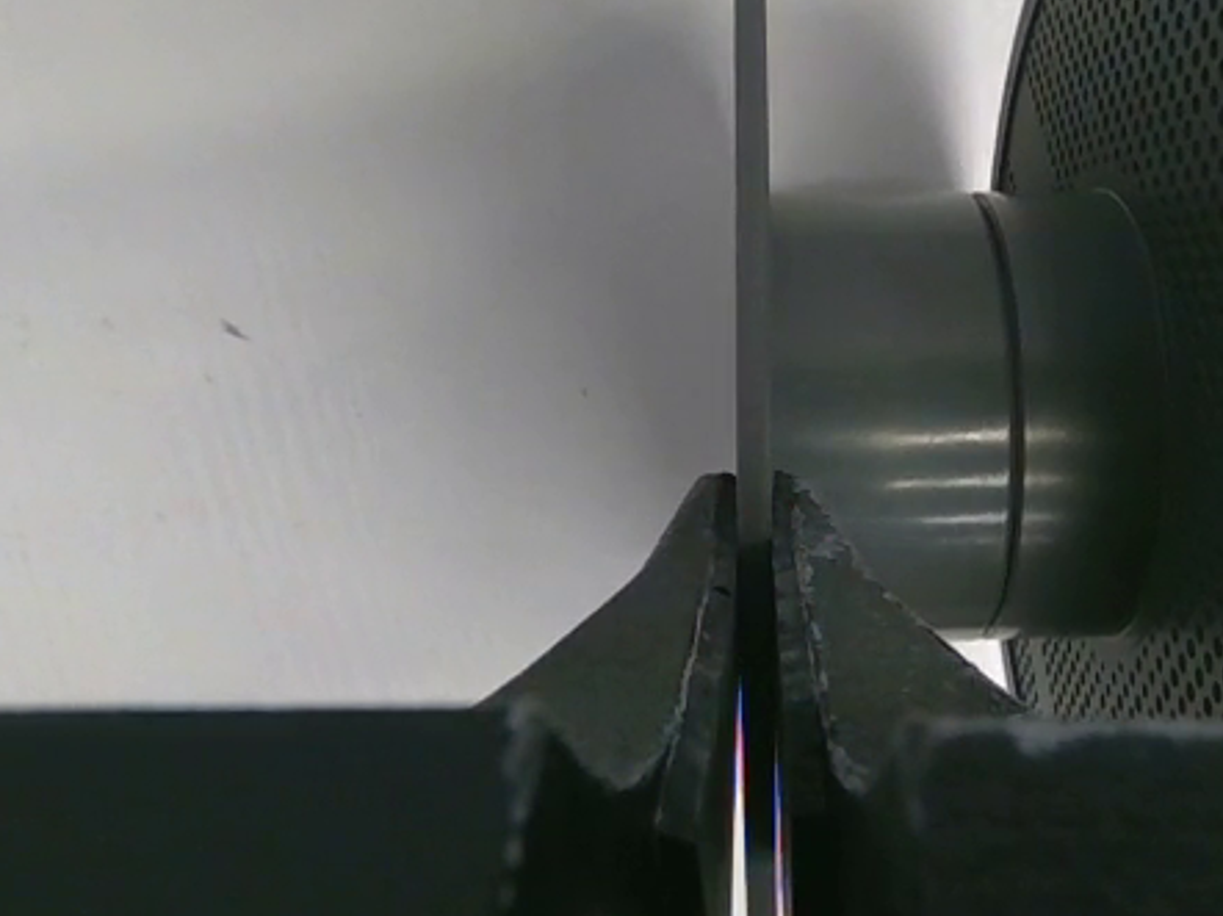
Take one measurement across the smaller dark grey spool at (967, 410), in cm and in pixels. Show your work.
True size ~ 7.1 cm
Endpoints: (967, 195), (967, 632)
Size in pixels = 632 - 195 = 437 px
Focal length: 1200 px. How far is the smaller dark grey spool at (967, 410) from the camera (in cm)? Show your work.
Distance = focal length * true size / size in pixels = 1200 * 7.1 / 437 = 19.5 cm
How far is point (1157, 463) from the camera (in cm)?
17.8
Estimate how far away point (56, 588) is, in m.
0.300
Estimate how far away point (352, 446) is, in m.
0.307
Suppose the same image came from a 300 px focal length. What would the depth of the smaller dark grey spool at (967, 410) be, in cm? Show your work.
Distance = focal length * true size / size in pixels = 300 * 7.1 / 437 = 4.9 cm
